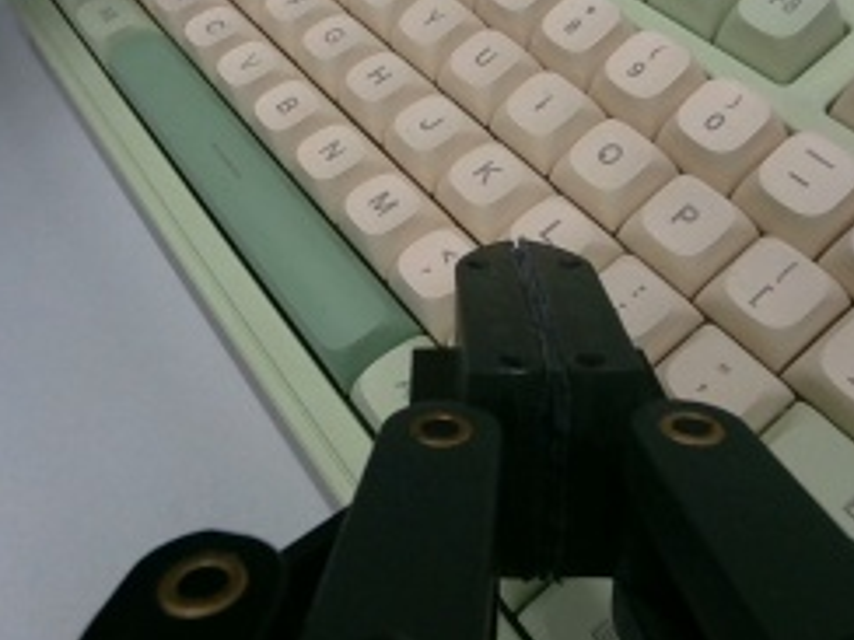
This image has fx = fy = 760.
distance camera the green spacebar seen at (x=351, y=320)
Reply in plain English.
It's 13.9 centimetres away.
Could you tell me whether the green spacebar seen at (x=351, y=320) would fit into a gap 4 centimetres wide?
Yes
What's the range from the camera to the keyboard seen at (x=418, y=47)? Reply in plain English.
The keyboard seen at (x=418, y=47) sits about 17.3 centimetres away.
